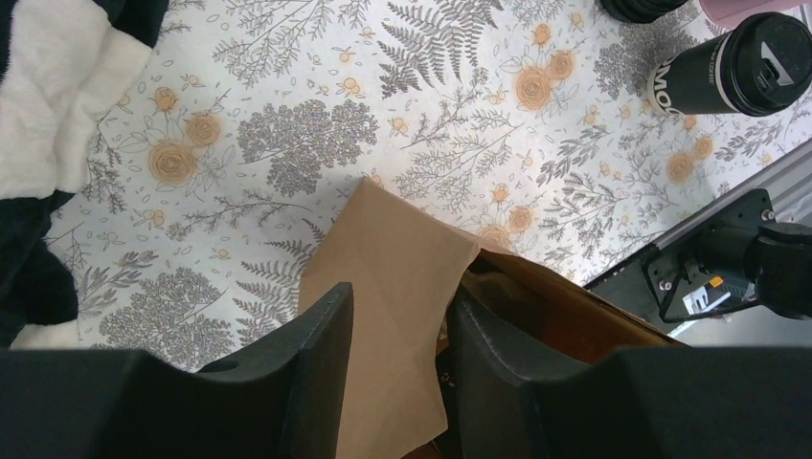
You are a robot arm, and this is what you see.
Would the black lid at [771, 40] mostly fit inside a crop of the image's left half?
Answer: no
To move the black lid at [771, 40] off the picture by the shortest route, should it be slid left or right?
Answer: right
